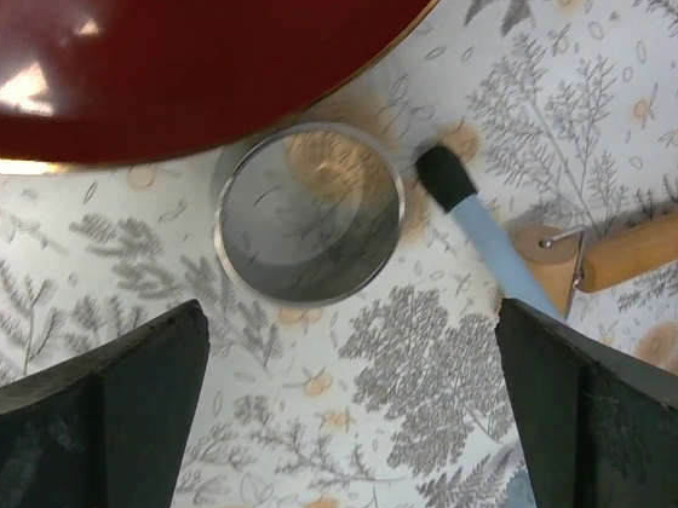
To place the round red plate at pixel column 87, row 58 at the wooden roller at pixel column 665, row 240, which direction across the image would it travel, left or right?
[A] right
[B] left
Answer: A
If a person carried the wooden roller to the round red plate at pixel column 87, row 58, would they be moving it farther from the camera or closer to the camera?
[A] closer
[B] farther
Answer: A
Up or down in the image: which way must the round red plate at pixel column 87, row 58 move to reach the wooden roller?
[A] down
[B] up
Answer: A
